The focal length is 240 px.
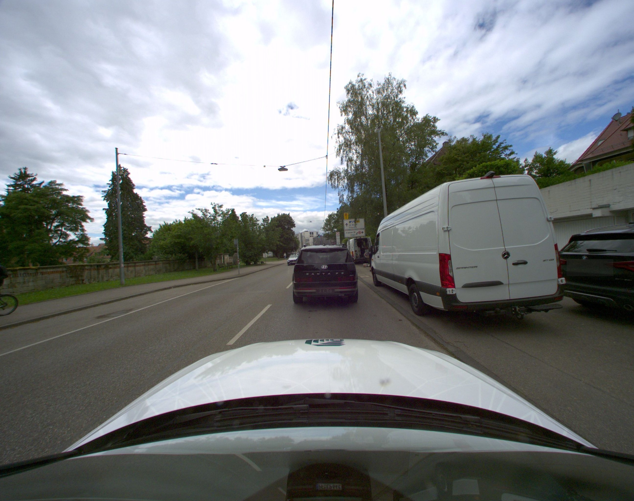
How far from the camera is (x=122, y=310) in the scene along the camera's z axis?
7.92 meters

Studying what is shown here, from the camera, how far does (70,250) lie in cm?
4053

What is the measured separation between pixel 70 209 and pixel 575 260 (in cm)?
5729

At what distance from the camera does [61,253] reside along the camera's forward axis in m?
41.0

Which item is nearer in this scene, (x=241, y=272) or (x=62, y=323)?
(x=62, y=323)

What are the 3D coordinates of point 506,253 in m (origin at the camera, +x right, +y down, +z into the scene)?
(2.96, 0.07, 3.80)

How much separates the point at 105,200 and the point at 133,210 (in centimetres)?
422

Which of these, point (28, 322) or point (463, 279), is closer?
point (463, 279)

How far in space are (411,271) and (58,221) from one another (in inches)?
2357

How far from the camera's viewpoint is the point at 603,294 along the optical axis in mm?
3887

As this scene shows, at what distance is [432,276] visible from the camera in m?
4.37

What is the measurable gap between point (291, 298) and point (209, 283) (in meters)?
9.64

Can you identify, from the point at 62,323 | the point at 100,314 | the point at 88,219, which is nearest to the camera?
the point at 62,323

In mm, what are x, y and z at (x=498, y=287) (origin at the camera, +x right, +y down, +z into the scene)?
(2915, 620, 3901)

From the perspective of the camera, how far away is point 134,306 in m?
8.58

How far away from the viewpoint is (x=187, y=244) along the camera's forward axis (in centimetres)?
2387

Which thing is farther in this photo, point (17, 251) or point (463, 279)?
point (17, 251)

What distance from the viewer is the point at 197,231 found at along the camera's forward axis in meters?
21.1

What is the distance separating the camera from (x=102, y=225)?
142 feet

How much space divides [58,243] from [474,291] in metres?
62.4

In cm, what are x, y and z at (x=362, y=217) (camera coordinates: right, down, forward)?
(435, -331, 2539)

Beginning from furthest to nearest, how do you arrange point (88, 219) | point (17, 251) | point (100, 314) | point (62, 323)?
point (88, 219), point (17, 251), point (100, 314), point (62, 323)

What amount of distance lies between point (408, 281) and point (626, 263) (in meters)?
3.44
